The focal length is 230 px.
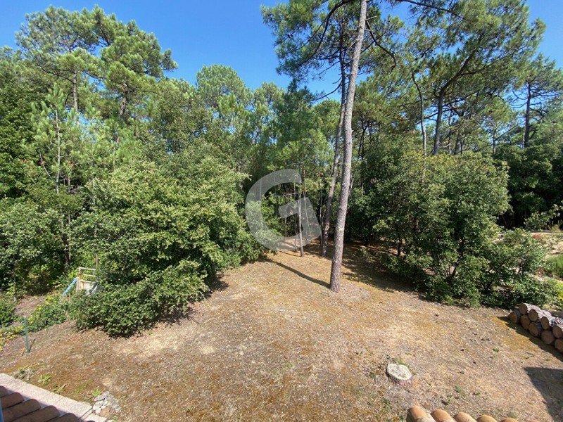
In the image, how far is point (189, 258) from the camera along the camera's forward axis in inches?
187

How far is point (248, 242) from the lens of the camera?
26.4ft

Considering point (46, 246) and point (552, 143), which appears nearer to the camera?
point (46, 246)

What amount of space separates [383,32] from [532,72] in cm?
622

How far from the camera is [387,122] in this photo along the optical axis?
11.2m

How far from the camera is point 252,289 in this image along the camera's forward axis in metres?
6.02

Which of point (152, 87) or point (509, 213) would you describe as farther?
point (509, 213)

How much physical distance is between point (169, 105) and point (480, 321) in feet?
36.3

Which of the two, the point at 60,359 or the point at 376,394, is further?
the point at 60,359

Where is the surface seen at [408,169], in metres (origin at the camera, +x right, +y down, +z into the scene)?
(3.82, -1.26, 6.82)

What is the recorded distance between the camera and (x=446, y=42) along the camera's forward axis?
8.49m

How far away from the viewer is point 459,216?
5.26 m

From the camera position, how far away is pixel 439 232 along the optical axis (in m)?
5.52

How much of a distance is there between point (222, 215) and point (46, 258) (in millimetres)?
5663

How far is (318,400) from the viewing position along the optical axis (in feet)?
8.86

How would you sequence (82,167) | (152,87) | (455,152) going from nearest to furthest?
(82,167)
(152,87)
(455,152)

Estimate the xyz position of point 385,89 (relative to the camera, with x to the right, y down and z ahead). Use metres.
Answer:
(4.43, -5.18, 9.68)

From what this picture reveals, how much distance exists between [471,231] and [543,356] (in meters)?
2.43

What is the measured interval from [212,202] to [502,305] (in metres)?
6.81

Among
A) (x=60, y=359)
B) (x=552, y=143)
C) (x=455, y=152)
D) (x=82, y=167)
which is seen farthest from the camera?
(x=455, y=152)

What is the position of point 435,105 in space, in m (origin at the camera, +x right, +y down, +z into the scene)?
(7.48, -5.12, 11.03)

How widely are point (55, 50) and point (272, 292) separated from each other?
44.5ft

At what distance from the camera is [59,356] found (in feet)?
11.2
